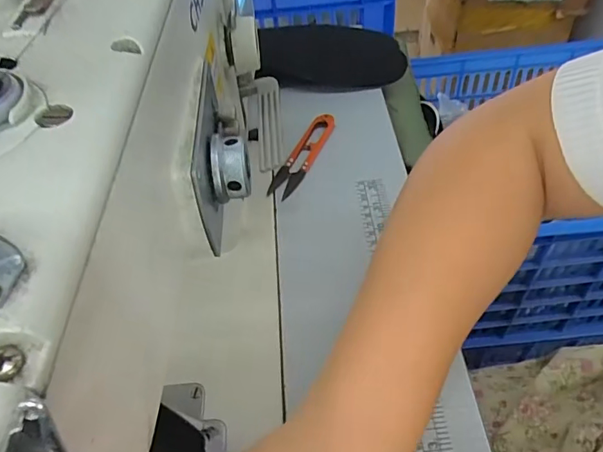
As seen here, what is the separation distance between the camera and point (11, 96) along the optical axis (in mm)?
169

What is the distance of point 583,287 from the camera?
703 mm

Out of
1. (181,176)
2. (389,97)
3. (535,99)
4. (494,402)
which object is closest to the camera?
(181,176)

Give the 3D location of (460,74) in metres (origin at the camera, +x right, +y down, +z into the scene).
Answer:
(0.279, -0.265, 0.845)

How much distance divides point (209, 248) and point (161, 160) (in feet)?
0.200

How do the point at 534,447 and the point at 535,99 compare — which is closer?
the point at 535,99

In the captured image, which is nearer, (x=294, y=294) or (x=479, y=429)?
(x=479, y=429)

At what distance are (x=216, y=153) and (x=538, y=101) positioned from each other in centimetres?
19.1

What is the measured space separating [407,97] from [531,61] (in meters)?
0.423

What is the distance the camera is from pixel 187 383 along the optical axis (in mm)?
340

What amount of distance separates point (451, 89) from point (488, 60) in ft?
0.244

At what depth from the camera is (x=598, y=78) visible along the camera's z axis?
9.89 inches

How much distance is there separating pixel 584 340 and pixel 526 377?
0.387 metres

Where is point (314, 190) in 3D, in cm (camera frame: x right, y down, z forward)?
(1.2, -3.3, 44.9)

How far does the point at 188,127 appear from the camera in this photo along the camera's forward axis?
0.251 m

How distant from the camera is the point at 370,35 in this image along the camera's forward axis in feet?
1.870

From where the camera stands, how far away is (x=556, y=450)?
16.91 inches

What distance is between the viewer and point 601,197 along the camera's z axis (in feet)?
0.840

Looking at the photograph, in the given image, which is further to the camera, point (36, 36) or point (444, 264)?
point (444, 264)

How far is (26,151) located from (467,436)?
29.2 cm

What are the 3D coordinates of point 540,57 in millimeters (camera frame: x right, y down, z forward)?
(420, -295, 841)

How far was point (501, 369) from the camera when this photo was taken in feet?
1.712

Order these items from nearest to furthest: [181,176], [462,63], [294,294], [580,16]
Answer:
1. [181,176]
2. [294,294]
3. [462,63]
4. [580,16]
